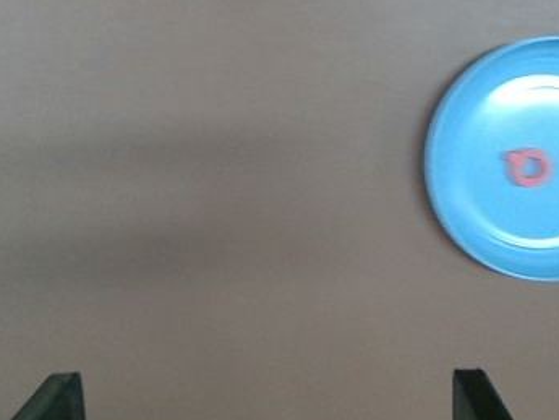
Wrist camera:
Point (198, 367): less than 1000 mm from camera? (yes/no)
Yes
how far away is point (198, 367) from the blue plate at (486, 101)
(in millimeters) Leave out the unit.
341
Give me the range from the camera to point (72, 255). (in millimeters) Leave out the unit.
568
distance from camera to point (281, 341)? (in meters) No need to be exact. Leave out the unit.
0.57
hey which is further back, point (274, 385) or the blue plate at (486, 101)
point (274, 385)
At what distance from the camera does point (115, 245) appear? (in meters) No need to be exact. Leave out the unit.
0.56
